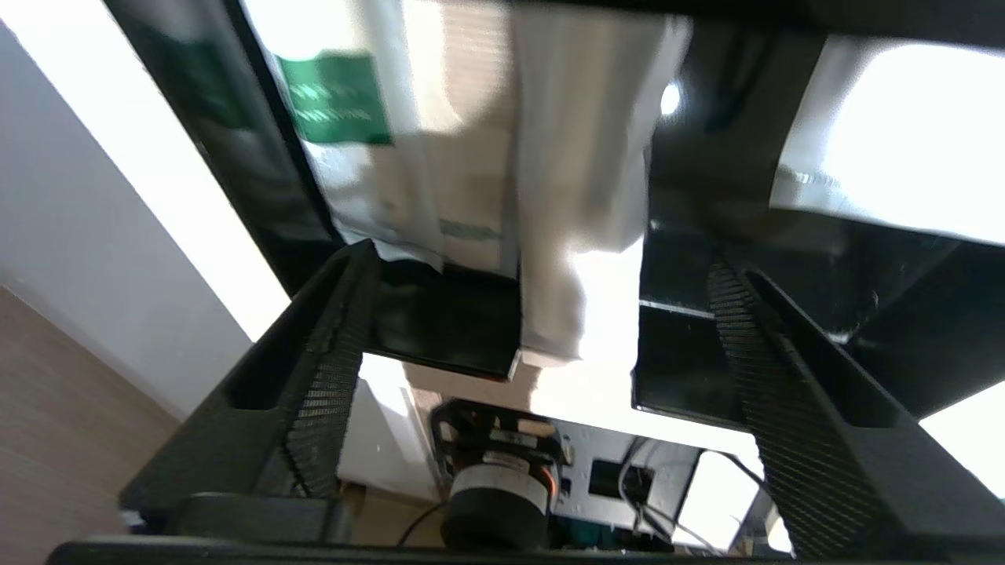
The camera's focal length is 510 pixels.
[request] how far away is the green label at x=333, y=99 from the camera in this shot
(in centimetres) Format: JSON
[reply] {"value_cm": 13.5}
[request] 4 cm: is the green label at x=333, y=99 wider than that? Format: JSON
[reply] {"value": false}
